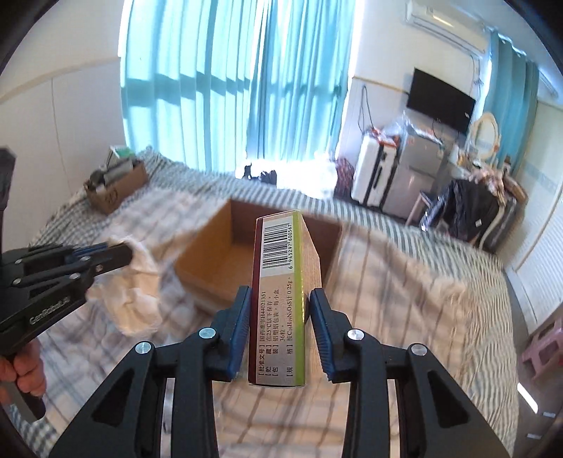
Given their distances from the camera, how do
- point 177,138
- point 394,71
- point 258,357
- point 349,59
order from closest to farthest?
point 258,357
point 177,138
point 394,71
point 349,59

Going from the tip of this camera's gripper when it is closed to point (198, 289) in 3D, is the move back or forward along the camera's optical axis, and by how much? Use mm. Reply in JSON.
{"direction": "forward", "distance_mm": 159}

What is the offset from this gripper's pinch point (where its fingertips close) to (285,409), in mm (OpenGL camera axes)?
(5, -202, -101)

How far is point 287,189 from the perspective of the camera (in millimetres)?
639

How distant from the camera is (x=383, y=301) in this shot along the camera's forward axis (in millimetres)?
356

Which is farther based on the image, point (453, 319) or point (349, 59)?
point (349, 59)

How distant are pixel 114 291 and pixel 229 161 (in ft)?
6.206

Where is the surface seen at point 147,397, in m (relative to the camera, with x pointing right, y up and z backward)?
(-0.041, -0.049, -0.043)

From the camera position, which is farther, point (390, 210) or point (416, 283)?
point (390, 210)

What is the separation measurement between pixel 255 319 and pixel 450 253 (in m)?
0.595

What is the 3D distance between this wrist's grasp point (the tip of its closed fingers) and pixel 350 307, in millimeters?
268

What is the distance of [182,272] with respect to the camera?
0.284 meters

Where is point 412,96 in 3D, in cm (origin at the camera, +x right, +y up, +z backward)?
(120.9, 128.3, -140.7)

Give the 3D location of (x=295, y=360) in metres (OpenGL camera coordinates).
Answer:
(0.006, -0.053, -0.083)

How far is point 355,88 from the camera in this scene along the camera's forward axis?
163.0 cm

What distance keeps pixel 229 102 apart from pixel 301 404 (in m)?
1.911

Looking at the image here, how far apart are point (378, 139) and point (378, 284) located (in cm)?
158.6

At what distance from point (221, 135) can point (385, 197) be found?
60.64 inches

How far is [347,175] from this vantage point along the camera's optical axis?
190.8cm

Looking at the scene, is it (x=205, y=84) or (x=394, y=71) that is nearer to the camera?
(x=205, y=84)

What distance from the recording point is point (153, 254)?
0.395 meters

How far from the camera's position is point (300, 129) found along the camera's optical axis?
210.6 cm

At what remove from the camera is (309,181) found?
1698mm

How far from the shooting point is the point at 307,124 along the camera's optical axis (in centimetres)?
205.4

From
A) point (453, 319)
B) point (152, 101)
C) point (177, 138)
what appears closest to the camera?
point (453, 319)

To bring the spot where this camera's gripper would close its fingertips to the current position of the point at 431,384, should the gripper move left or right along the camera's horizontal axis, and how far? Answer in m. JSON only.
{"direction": "right", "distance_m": 0.048}

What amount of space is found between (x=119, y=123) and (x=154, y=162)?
279 mm
